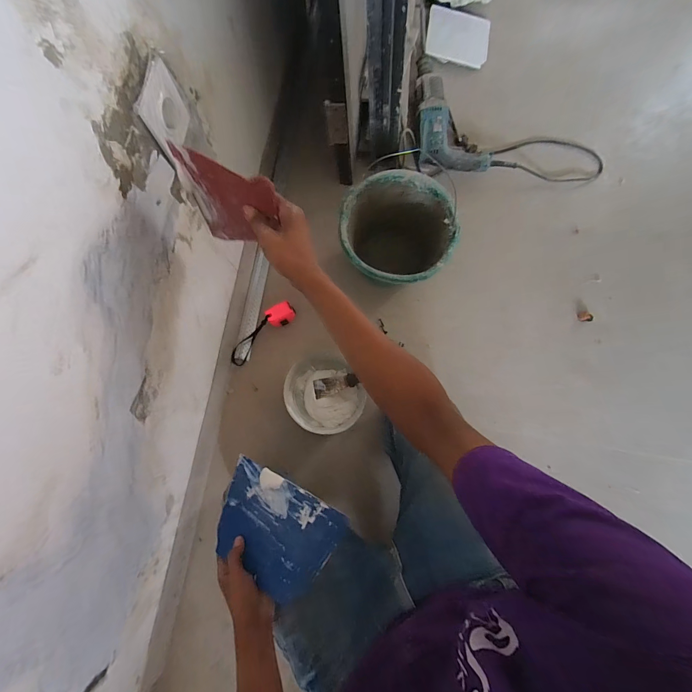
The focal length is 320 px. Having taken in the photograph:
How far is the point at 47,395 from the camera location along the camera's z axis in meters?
0.33

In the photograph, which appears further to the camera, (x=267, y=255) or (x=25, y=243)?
(x=267, y=255)

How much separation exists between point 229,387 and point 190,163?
535mm

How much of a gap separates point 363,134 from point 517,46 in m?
0.56

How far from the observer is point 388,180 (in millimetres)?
729

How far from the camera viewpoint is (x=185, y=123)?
1.555ft

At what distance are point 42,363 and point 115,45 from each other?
0.34 m

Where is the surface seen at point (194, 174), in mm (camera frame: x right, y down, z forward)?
(-188, -212, 402)

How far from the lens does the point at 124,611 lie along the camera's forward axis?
509 millimetres

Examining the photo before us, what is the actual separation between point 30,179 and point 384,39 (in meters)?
0.66

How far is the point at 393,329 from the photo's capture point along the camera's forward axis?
0.85 m

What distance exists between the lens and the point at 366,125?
81.5 centimetres

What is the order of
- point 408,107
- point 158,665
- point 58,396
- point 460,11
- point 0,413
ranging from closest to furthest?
point 0,413 → point 58,396 → point 158,665 → point 408,107 → point 460,11

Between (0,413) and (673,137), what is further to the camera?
(673,137)

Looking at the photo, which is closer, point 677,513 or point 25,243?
point 25,243

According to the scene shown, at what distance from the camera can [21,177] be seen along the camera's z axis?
273 millimetres

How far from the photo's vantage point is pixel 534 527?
280 mm

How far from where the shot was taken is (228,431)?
30.42 inches

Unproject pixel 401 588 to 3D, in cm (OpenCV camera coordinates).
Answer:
(8.0, 34.7, 46.5)

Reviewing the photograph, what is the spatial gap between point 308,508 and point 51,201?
0.49 m

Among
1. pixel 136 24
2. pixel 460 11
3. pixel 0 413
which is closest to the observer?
pixel 0 413

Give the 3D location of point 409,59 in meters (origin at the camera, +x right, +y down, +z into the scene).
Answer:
(0.177, -0.803, 0.908)

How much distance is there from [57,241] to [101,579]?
44.9cm
